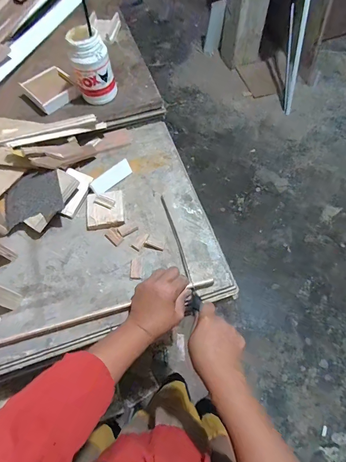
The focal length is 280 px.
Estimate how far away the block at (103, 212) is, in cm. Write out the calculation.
Edges: (106, 192), (106, 228)
Real size ≈ 7.3 cm
Size in the image = 228 − 192 = 36 px
Depth = focal length × real size ÷ size in the image = 280 × 7.3 ÷ 36 = 56.8 cm
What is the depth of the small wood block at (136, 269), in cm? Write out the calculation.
Edges: (136, 258), (135, 279)
Real size ≈ 3.8 cm
Size in the image = √((136 − 135)² + (279 − 258)²) = 21 px
Depth = focal length × real size ÷ size in the image = 280 × 3.8 ÷ 21 = 50.7 cm
